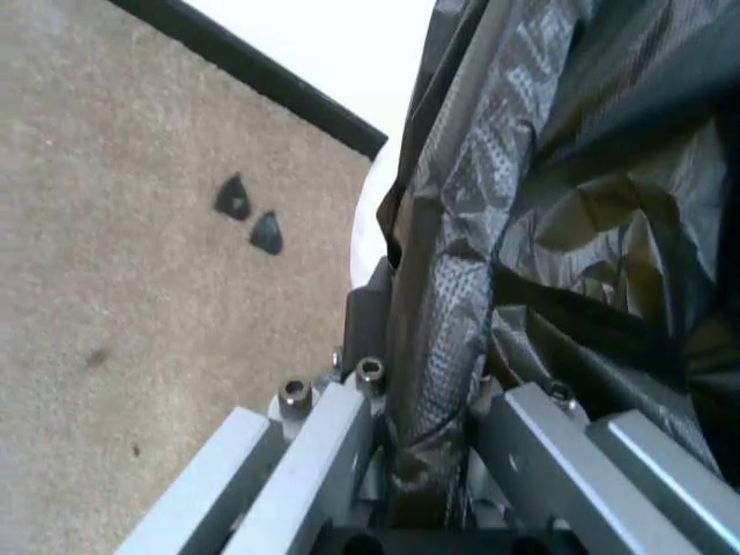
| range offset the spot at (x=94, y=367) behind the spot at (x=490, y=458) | 0.287 meters. |
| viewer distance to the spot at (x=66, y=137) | 0.391 meters. |
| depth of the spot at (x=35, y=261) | 0.361 meters. |
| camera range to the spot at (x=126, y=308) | 0.401 meters. |
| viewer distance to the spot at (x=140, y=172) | 0.431 meters. |
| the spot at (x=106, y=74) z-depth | 0.423 meters. |
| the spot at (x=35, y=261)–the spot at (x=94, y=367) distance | 0.093 meters. |
